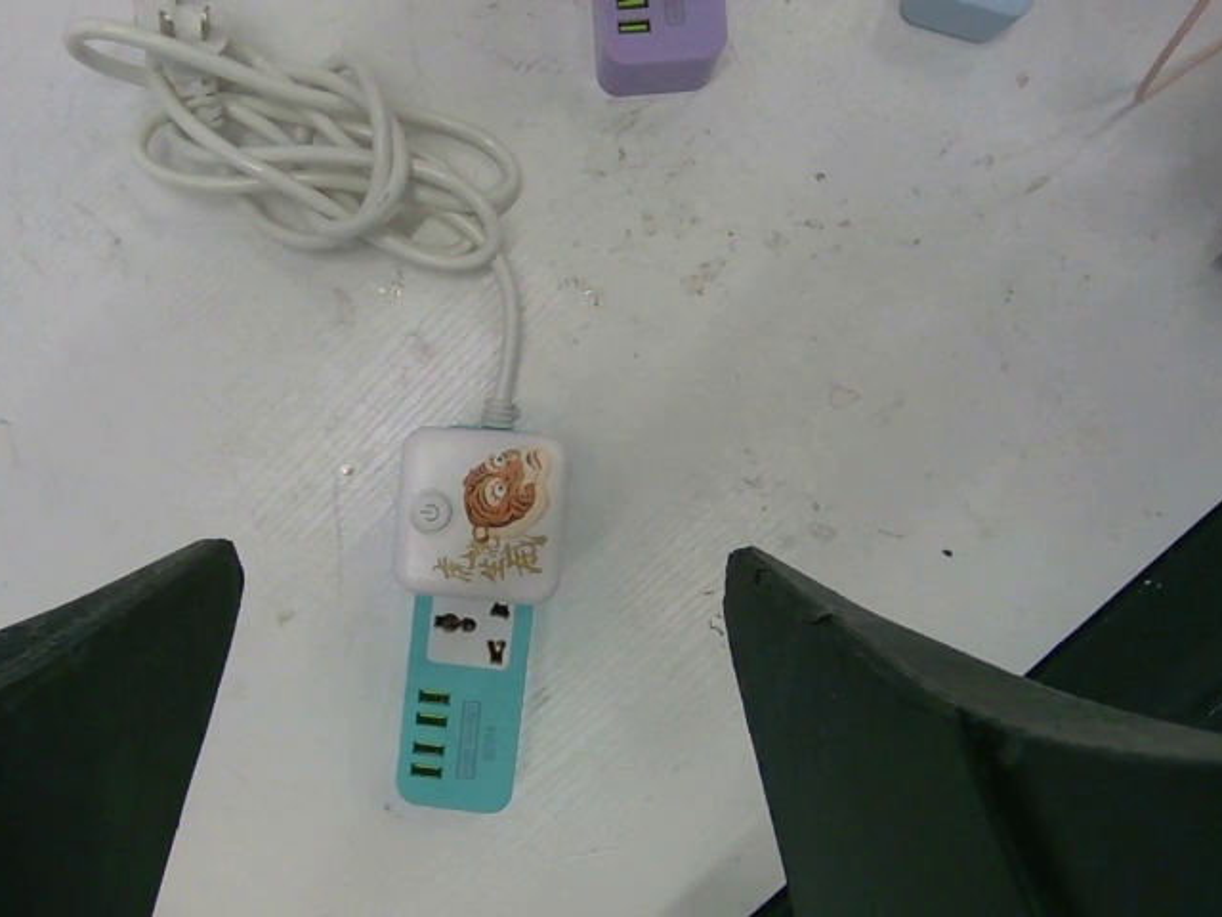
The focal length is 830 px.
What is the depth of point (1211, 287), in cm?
35.1
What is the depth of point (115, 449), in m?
0.37
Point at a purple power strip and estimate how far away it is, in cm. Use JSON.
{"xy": [655, 56], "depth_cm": 32.5}
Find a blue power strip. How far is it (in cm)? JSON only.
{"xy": [463, 698], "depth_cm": 33.9}
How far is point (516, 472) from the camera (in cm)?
27.3
